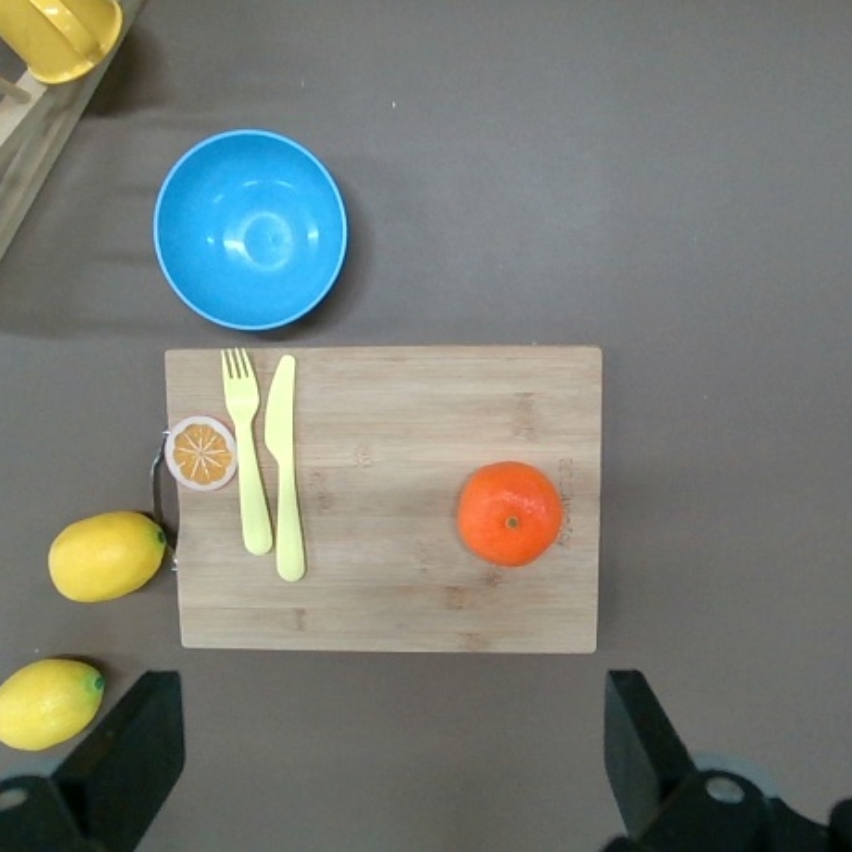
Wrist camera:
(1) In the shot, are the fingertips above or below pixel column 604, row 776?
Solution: above
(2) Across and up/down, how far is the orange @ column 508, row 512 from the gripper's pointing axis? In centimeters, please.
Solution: 5.5 to the right; 3.2 down
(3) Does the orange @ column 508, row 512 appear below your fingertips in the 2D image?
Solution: no
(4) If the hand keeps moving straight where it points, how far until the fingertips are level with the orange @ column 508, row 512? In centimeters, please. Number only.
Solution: 32.2
